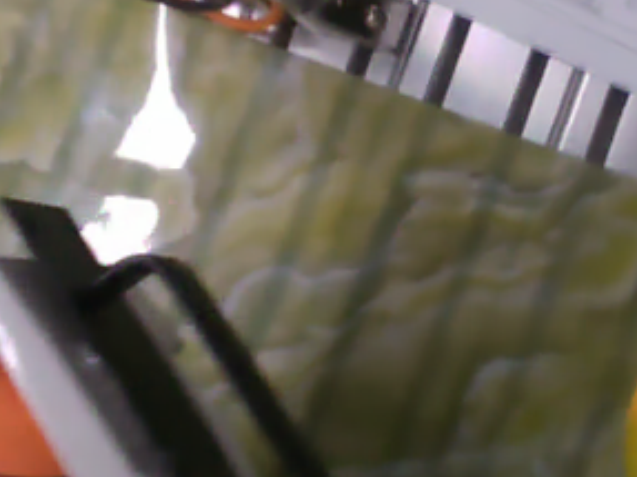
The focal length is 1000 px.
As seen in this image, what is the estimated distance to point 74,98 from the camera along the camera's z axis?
504mm

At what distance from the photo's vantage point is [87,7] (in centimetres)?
50.5

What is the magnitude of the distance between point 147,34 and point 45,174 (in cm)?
8.2

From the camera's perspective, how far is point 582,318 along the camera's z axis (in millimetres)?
425

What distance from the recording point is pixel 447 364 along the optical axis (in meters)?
0.441

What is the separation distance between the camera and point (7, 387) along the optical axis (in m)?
0.337

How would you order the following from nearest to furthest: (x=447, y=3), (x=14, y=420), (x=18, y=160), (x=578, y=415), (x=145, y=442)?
(x=145, y=442) → (x=14, y=420) → (x=578, y=415) → (x=447, y=3) → (x=18, y=160)

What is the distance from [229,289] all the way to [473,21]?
0.166m

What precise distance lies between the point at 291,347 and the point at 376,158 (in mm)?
94

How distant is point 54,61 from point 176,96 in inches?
2.55

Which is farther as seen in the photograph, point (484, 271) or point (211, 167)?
point (211, 167)

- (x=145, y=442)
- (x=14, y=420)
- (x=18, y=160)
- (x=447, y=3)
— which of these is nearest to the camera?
(x=145, y=442)

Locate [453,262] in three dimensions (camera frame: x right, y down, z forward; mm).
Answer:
(60, 11, 444)

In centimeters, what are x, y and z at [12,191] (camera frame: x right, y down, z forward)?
(-14.4, -2.2, 50.9)

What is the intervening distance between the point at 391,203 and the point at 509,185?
54mm

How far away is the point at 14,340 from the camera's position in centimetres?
28.9

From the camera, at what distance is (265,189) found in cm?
47.3

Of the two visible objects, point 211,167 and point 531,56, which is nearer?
point 531,56

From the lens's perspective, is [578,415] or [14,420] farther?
[578,415]

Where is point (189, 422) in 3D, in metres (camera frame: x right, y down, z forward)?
(-0.039, 0.056, 0.318)

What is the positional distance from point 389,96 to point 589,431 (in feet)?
0.572

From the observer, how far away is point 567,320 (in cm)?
42.7

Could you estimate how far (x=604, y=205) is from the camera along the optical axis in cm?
42.5
